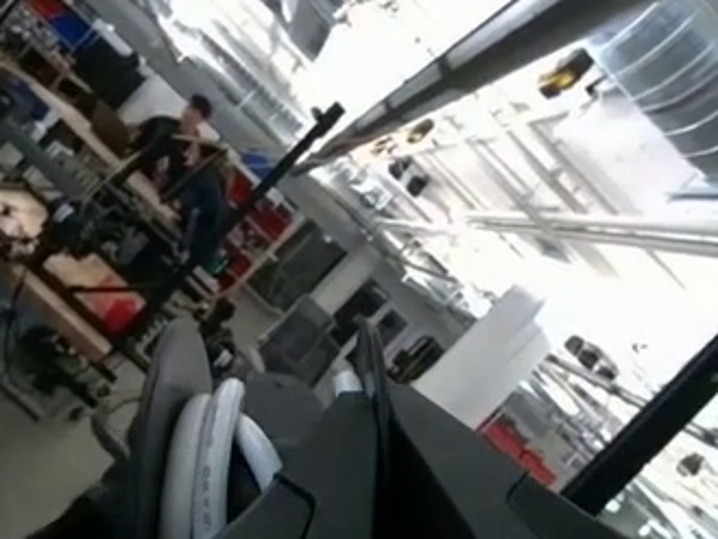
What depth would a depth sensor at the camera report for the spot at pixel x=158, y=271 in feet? 11 ft
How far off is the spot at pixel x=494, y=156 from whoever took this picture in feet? 16 ft
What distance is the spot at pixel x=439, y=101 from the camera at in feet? 12 ft
